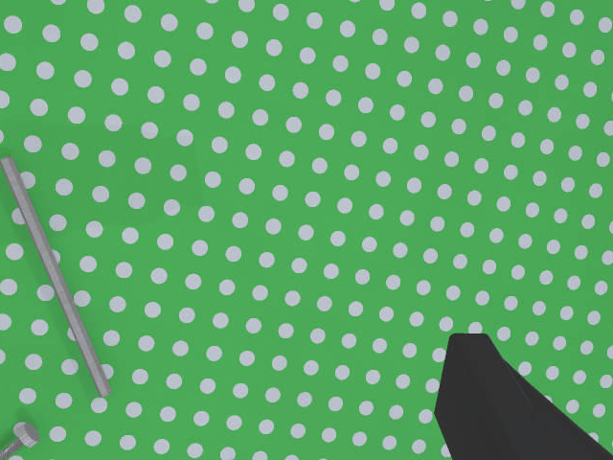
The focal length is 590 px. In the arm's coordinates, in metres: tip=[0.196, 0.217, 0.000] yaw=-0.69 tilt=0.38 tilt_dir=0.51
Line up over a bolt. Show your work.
Bolt: pixel (24, 438)
Where the gripper would land: (168, 273)
Gap right in the picture ≈ -0.045 m
Gap up in the picture ≈ -0.050 m
Picture right, in the arm's axes = (cos(yaw), sin(yaw)) = (cos(-0.69), sin(-0.69)) = (0.771, -0.637)
Picture up, in the arm's axes = (-sin(yaw), cos(yaw)) = (0.637, 0.771)
Move = gap right * picture right + gap up * picture up = -0.045 * (0.771, -0.637) + (-0.050) * (0.637, 0.771) = (-0.067, -0.010) m
Goal = tip + move = (0.196, 0.217) + (-0.067, -0.010) = (0.129, 0.207) m
Distance to move = sqrt((-0.067)^2 + (-0.010)^2) = 0.068 m
Already lined up (within 0.02 m)? 0.068 >= 0.02, so no
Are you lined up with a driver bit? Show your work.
Driver bit: pixel (55, 275)
Where the gripper would land: (168, 273)
Gap right in the picture ≈ -0.035 m
Gap up in the picture ≈ 0.001 m
Picture right, in the arm's axes = (cos(yaw), sin(yaw)) = (cos(-0.69), sin(-0.69)) = (0.771, -0.637)
Picture up, in the arm's axes = (-sin(yaw), cos(yaw)) = (0.637, 0.771)
Move = gap right * picture right + gap up * picture up = -0.035 * (0.771, -0.637) + 0.001 * (0.637, 0.771) = (-0.026, 0.023) m
Goal = tip + move = (0.196, 0.217) + (-0.026, 0.023) = (0.170, 0.240) m
Distance to move = sqrt((-0.026)^2 + 0.023^2) = 0.035 m
Lined up (within 0.02 m)? 0.035 >= 0.02, so no
